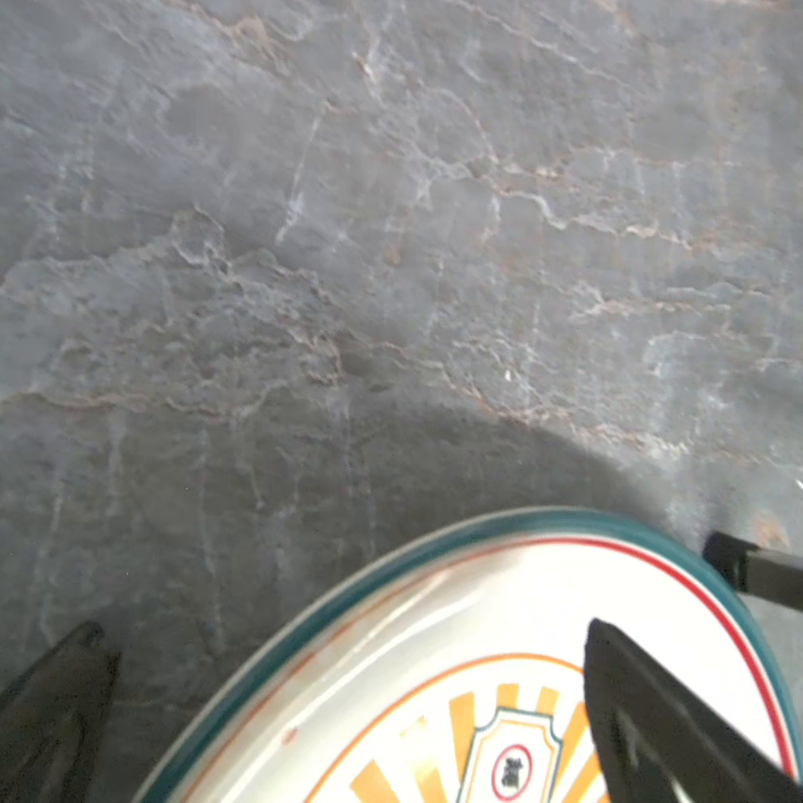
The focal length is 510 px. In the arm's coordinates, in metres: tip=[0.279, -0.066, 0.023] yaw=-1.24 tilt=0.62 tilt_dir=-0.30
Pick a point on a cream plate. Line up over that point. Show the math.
Cream plate: at (412, 693)
Where the gripper would land: (323, 621)
Gap right in the picture ≈ 0.021 m
Gap up in the picture ≈ -0.018 m
Picture right, in the arm's axes = (cos(yaw), sin(yaw)) = (cos(-1.24), sin(-1.24)) = (0.325, -0.946)
Picture up, in the arm's axes = (-sin(yaw), cos(yaw)) = (0.946, 0.325)
Move = gap right × picture right + gap up × picture up = 0.021 × (0.325, -0.946) + (-0.018) × (0.946, 0.325) = (-0.010, -0.026) m
New position = tip + move = (0.279, -0.066) + (-0.010, -0.026) = (0.269, -0.092) m
Length of the move = √((-0.010)² + (-0.026)²) = 0.028 m
Lined up already (within 0.02 m)? 0.028 ≥ 0.02, so no
